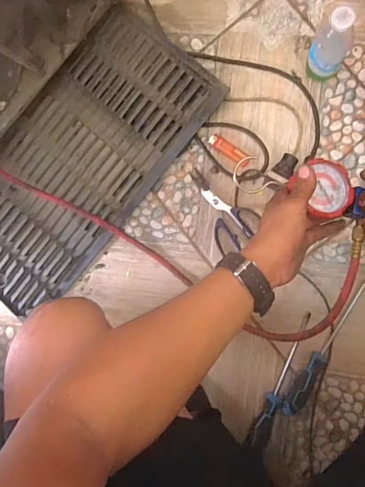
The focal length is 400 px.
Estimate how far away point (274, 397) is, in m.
0.65
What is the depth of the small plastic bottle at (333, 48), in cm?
60.8
